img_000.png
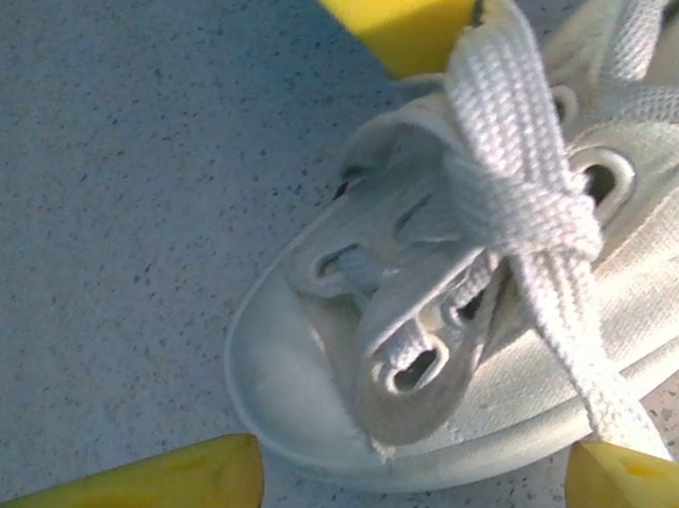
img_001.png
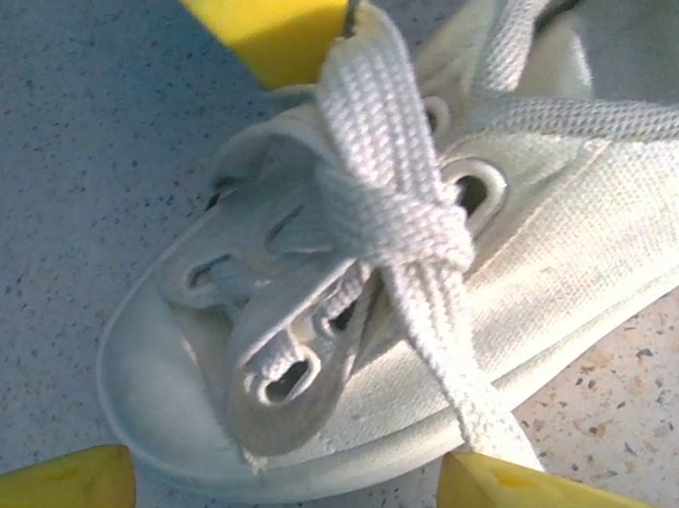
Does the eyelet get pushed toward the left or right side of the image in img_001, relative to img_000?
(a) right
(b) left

b

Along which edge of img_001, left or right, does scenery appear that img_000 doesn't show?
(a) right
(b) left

a

